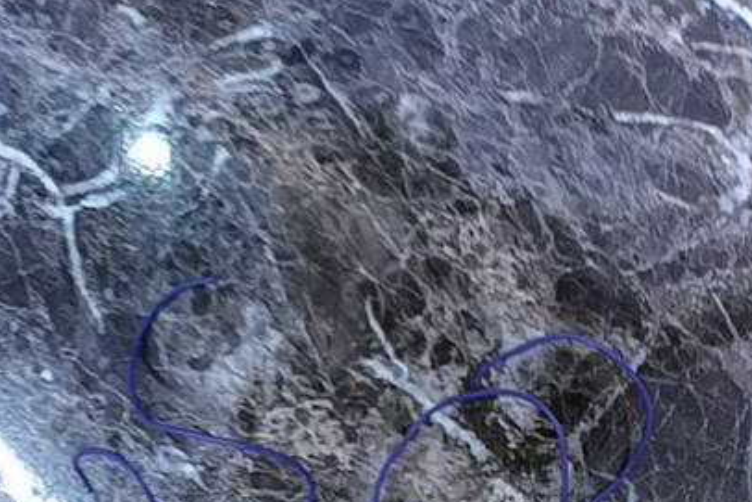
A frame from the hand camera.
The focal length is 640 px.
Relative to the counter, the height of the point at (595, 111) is 0cm.
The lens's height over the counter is 19cm.
